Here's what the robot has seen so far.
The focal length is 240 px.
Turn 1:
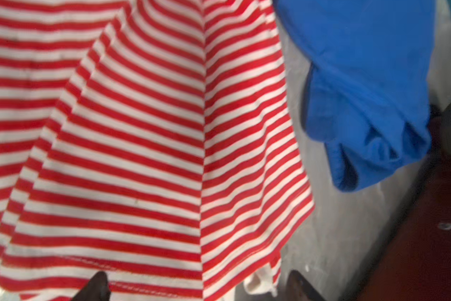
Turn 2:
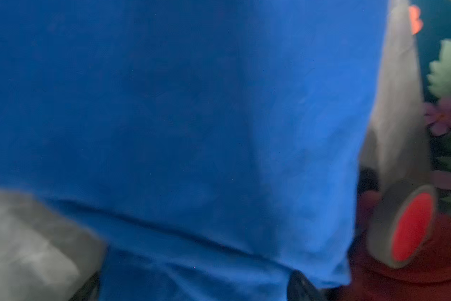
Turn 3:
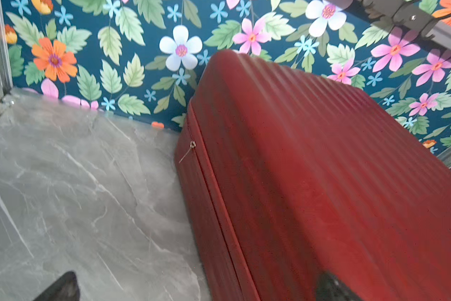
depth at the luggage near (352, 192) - 24.1 centimeters
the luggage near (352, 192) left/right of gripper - Right
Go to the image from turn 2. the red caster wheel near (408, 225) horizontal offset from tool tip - Right 13.4 centimeters
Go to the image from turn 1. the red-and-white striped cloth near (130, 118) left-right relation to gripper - Left
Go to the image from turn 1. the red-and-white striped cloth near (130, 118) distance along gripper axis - 7.0 centimeters
